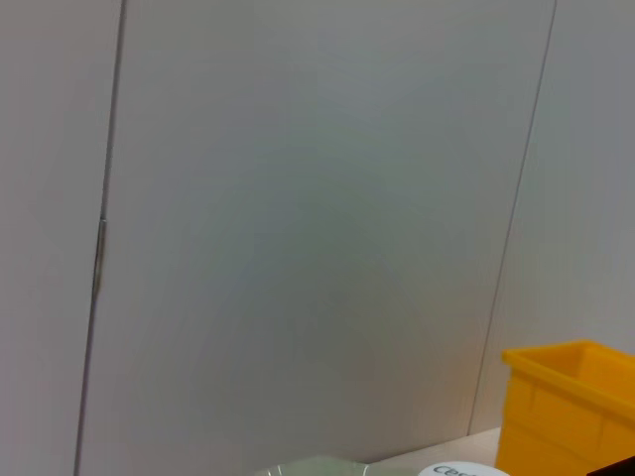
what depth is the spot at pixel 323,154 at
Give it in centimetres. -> About 45.0 centimetres
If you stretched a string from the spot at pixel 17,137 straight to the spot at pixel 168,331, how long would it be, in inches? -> About 6.0 inches
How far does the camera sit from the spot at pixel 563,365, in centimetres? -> About 59.0 centimetres
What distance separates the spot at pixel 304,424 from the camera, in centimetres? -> About 49.7 centimetres
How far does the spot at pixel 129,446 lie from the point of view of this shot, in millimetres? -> About 407 millimetres
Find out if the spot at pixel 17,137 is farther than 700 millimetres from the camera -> Nope
